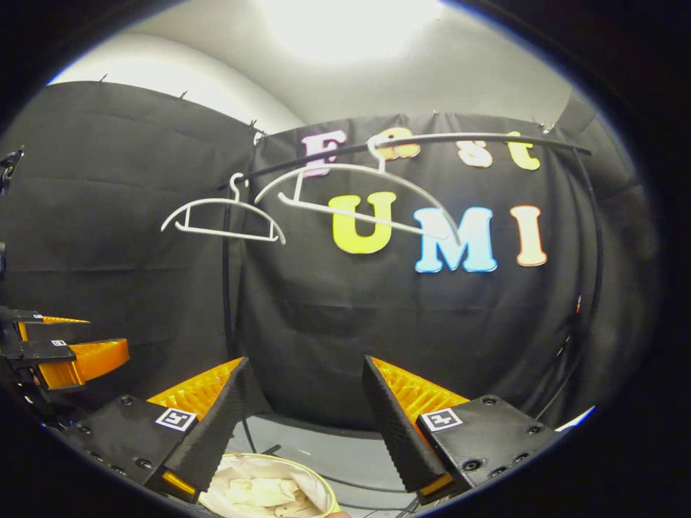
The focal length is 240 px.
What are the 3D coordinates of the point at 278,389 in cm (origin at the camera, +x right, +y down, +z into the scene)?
(-35.7, 87.0, 110.8)

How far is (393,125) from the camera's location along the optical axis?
103.8 cm

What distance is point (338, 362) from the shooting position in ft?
3.340

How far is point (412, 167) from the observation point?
97.0 centimetres

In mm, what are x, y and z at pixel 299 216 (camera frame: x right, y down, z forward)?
(-231, -253, 1157)

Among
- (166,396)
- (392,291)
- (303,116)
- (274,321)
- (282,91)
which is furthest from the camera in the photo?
(303,116)

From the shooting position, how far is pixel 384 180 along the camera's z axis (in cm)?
101.9

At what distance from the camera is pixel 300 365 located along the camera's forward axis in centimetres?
108.0

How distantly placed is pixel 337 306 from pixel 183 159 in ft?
3.699

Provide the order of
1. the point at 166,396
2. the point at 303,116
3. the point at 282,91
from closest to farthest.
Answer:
the point at 166,396
the point at 282,91
the point at 303,116

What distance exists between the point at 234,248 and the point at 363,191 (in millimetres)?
790

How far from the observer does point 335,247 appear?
107.8 cm

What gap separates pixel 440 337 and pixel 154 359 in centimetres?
127.7

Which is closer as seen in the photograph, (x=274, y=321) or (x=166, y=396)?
(x=166, y=396)

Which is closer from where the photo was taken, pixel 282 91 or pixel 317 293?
pixel 317 293

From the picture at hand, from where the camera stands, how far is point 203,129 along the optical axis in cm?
90.3

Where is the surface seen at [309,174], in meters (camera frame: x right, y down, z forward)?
(-0.179, -0.521, 1.164)

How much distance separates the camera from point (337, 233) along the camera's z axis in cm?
108.6

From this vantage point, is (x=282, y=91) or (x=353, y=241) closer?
(x=353, y=241)

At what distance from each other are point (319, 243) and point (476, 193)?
30.94 inches

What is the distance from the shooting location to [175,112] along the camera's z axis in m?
0.713

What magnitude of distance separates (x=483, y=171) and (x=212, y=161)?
1361mm

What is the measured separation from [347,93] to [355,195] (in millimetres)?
1859
